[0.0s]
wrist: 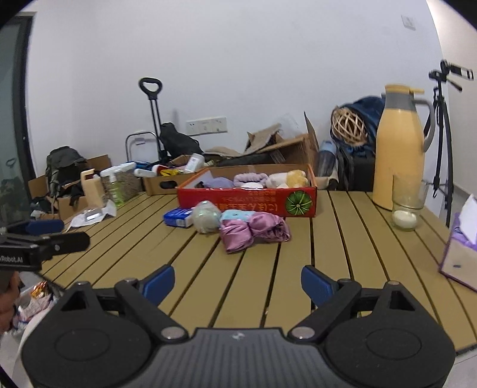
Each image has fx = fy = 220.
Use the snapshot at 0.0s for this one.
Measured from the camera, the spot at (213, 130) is 121.3 centimeters away.
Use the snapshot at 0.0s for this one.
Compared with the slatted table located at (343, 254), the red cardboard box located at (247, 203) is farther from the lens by 15.2 centimeters.
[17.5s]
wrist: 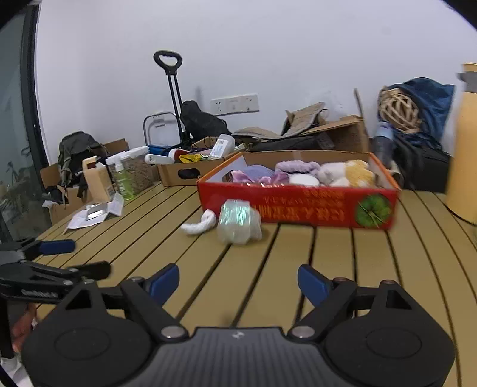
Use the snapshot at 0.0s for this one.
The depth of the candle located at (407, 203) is 35.2 centimeters.
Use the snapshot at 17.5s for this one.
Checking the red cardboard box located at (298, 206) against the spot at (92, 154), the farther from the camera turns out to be the spot at (92, 154).
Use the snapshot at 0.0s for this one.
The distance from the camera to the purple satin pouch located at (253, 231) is 38.0 centimeters.
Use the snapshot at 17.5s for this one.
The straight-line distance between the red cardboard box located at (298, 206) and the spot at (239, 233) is 10.1 centimeters.
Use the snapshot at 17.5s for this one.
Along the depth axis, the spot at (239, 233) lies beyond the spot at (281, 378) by 25.5 centimeters.
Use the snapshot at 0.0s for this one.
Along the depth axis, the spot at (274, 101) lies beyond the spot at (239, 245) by 68.4 centimeters.
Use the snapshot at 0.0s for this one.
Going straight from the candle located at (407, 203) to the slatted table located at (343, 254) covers 18.8 centimeters.
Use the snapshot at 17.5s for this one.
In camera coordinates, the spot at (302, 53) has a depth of 78.3 centimeters.
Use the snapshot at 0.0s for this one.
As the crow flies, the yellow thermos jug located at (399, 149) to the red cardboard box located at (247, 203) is 37.8 centimeters.
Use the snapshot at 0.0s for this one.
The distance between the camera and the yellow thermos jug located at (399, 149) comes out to 38.8 centimeters.
